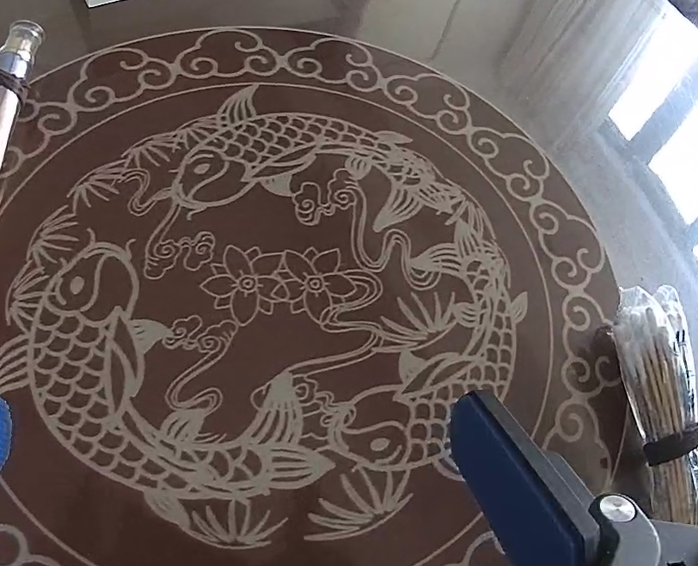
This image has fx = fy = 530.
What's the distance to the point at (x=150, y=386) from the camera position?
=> Approx. 18.1 centimetres
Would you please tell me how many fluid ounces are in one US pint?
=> There are 16 US fluid ounces in one US pint.
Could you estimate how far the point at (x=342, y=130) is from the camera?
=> Approx. 26.3 centimetres
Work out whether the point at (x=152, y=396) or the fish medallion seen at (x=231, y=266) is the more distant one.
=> The fish medallion seen at (x=231, y=266)
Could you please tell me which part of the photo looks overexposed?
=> The upper right area looks overexposed, with bright light washing out the detail there.
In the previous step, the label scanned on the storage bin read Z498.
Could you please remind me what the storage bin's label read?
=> The storage bin's label read Z498.
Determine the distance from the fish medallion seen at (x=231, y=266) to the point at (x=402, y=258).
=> Approx. 7.6 centimetres
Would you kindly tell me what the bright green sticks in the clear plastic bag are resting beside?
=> The sticks are tan, not bright green.
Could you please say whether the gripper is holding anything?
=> The gripper doesn't appear to be holding anything, as its blue fingers are spread apart.
